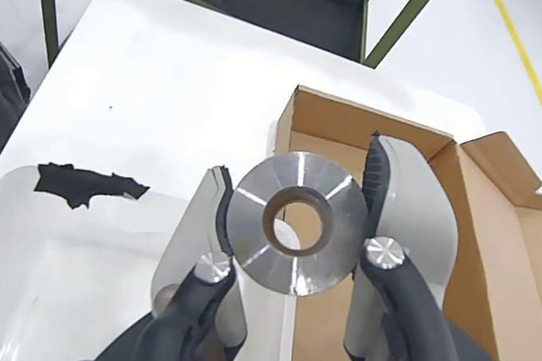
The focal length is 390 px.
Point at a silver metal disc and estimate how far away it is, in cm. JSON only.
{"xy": [295, 176], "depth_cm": 11.5}
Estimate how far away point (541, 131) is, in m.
2.00
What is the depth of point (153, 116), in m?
0.41
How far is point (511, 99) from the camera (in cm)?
205.0
